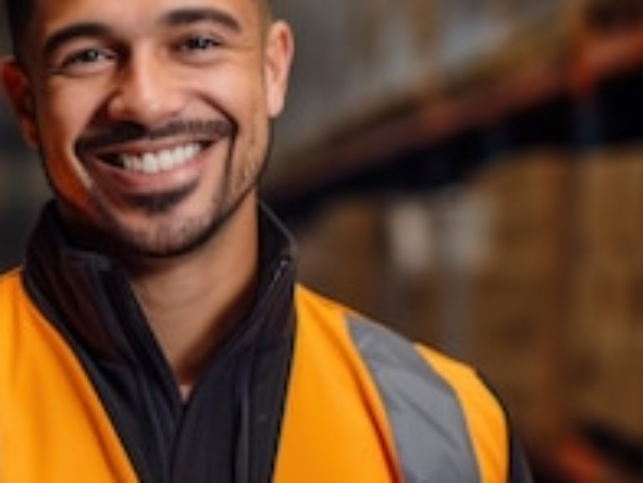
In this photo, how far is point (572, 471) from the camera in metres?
5.31

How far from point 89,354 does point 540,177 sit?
11.7 feet

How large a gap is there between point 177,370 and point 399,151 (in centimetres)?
585

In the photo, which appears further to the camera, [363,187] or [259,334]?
[363,187]

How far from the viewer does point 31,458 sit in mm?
2023

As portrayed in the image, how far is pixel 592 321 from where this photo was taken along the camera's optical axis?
5.06 metres

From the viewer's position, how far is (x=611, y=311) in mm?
4860

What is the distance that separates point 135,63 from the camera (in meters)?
2.09

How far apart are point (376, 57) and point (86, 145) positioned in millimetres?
5995

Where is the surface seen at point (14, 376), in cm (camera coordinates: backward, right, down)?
(-211, -41, 18)

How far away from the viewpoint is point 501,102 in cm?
614

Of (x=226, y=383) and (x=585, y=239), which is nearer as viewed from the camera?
(x=226, y=383)

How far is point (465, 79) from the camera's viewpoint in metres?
6.50

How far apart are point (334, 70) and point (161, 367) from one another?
23.7 feet

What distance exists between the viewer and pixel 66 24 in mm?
2115

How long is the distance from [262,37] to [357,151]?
21.1 ft

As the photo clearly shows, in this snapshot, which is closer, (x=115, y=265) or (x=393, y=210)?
(x=115, y=265)

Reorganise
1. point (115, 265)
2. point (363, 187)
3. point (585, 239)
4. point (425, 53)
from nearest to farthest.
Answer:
point (115, 265), point (585, 239), point (425, 53), point (363, 187)

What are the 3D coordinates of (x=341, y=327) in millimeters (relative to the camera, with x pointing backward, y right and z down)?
(-2340, 27, 126)

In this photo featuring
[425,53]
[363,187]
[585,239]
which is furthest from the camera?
[363,187]

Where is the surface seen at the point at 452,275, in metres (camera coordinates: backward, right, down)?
(-6.58, 0.52, 0.14)

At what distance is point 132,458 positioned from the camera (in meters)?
2.04

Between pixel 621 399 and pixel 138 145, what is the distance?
295 cm
